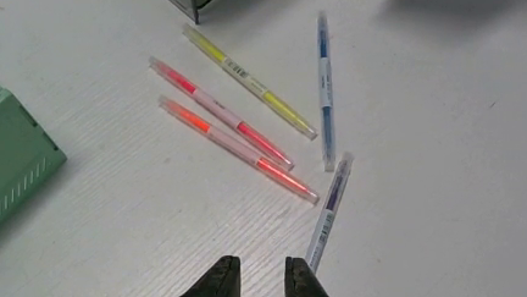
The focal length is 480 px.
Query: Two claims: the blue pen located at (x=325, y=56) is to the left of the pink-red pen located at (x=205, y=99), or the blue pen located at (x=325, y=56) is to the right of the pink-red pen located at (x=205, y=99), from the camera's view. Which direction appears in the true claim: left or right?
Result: right
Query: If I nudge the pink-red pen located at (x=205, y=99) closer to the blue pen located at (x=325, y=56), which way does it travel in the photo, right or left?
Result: right
